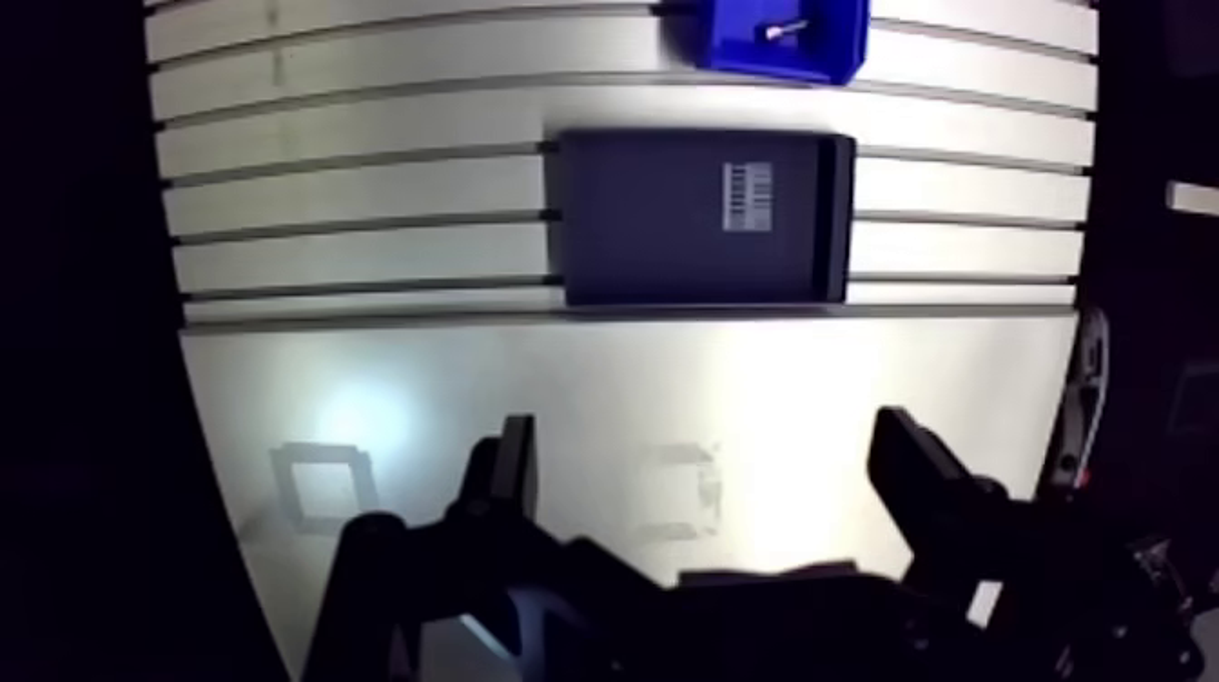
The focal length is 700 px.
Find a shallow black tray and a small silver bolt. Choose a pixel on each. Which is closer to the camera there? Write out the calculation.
Shallow black tray: at (635, 236), depth: about 50.3 cm
Small silver bolt: at (780, 33), depth: about 44.2 cm
Comparison: 44.2 < 50.3
Closer: small silver bolt
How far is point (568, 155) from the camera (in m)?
0.472
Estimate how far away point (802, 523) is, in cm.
58.8
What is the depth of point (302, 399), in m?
0.548
